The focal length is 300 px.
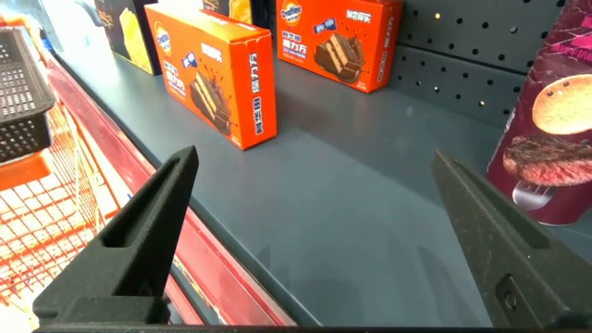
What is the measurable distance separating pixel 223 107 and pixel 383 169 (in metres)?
0.149

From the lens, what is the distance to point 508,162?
21.8 cm

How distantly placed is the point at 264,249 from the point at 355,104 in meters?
0.216

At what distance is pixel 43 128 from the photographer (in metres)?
0.470

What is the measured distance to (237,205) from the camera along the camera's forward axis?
0.750 feet

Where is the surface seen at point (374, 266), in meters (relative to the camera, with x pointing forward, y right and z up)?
(0.193, 0.051, -0.064)

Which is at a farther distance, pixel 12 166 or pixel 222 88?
pixel 12 166

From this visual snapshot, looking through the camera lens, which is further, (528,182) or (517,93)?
(517,93)

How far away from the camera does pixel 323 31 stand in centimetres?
37.5

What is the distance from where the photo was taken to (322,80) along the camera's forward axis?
15.80 inches

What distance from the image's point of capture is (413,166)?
262 mm

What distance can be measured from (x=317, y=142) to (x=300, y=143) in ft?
0.055

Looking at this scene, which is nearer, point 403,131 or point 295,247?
point 295,247

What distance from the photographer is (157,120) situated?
0.316 meters

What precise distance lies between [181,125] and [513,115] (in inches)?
11.32

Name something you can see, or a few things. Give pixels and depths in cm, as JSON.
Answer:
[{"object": "grey shelf deck", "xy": [351, 185], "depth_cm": 24.5}]

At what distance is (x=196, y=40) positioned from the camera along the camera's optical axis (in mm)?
250

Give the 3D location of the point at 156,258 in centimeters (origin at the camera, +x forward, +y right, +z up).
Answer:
(8.3, -3.8, -2.5)
